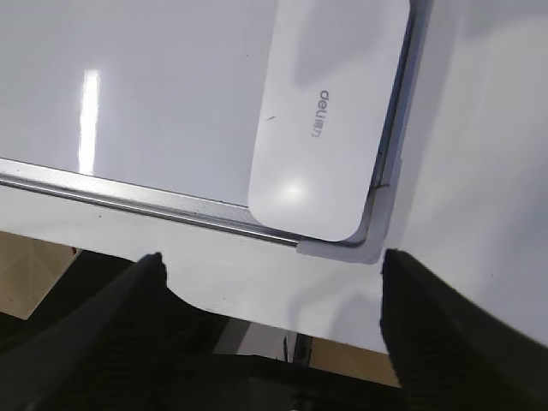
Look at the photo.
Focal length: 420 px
> Figure out whether the surface at [104, 157] or the surface at [319, 186] is nearer the camera.
surface at [319, 186]
> Report the point-to-point distance between the surface at [319, 186] and the surface at [110, 125]. (in cm) Just the number.
14.0
> 10 centimeters — is the surface at [110, 125] closer than that to the camera? Write 1 for yes and 0 for no.
0
